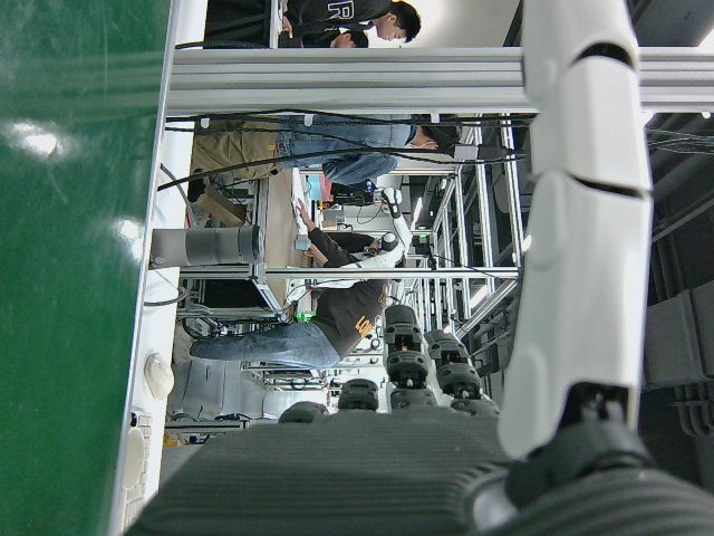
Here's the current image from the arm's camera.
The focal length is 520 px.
| pixel (377, 421) range from camera | 9.6 cm |
| pixel (160, 369) z distance from camera | 100.9 cm |
| closest to lens, pixel (66, 97) or pixel (407, 440) | pixel (407, 440) |
